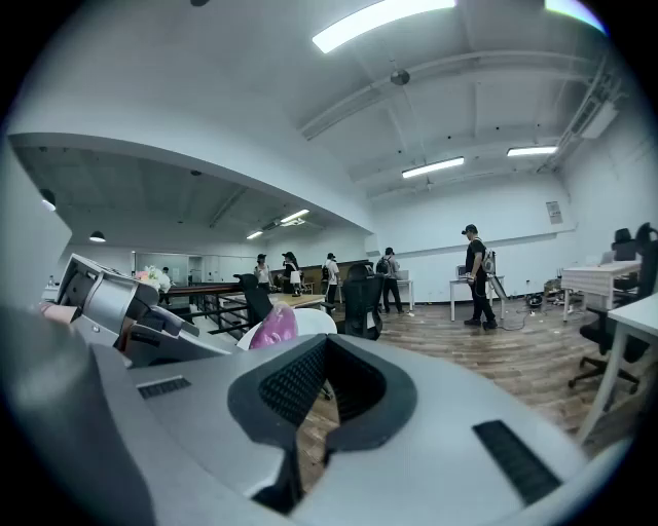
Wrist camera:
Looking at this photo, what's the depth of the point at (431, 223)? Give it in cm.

~324.1 centimeters

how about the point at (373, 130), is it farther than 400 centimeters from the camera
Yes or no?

No

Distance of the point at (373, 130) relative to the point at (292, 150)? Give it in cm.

~135.3 centimeters

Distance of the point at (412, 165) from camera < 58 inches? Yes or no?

No

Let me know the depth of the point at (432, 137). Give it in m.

~1.919 meters

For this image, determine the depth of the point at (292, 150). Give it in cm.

~192.0 centimeters

